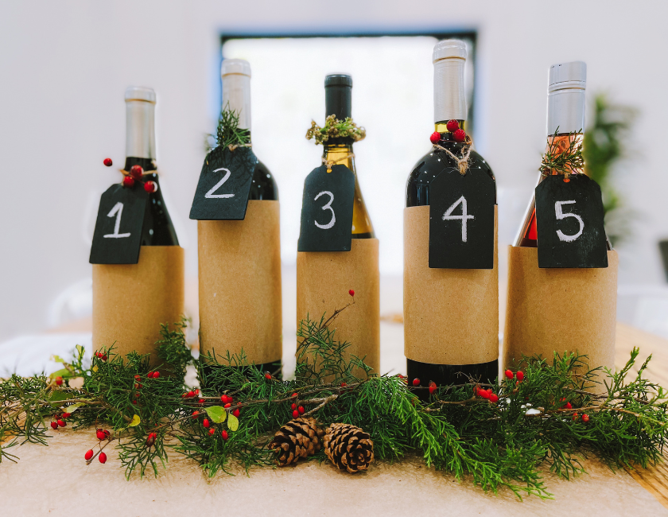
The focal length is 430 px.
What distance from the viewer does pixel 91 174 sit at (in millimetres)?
2035

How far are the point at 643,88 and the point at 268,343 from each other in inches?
127

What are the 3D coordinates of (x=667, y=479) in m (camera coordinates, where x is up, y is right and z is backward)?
(-0.19, 0.28, -0.37)

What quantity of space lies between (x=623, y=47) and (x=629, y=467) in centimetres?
325

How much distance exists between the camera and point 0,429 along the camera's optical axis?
43cm

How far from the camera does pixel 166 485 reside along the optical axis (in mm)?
354

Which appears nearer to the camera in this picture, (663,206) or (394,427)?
(394,427)

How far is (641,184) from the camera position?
278 cm

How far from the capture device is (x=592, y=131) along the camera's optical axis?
102 inches

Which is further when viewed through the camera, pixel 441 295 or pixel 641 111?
pixel 641 111

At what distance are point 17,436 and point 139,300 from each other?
0.58 feet

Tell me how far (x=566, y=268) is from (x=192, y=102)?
3.07 metres

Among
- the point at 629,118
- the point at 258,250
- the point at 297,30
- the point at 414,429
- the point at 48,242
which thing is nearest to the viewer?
the point at 414,429

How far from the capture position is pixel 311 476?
1.20ft

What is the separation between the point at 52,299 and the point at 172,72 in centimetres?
178

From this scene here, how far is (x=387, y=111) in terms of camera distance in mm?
3117

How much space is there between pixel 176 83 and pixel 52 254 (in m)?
1.62

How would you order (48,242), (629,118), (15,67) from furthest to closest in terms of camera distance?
1. (629,118)
2. (48,242)
3. (15,67)

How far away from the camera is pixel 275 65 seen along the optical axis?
3113mm

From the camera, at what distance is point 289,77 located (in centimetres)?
310

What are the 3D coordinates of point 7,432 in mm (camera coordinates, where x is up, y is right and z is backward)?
(-186, -349, -459)

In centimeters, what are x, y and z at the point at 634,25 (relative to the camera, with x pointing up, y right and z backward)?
(149, 191, -274)

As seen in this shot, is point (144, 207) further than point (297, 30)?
No
